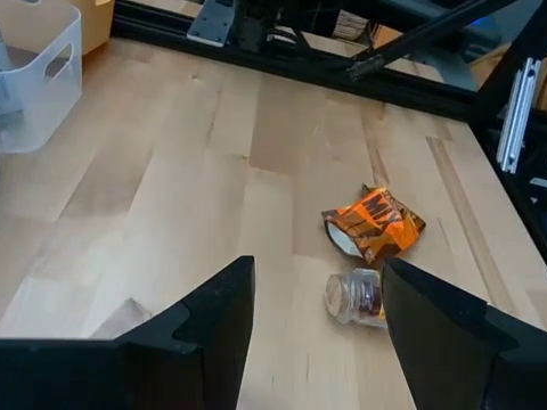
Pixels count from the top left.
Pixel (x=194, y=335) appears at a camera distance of 6.1 cm.
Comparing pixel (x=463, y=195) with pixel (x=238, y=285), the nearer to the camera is pixel (x=238, y=285).
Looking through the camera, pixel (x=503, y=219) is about 41.9 cm away.
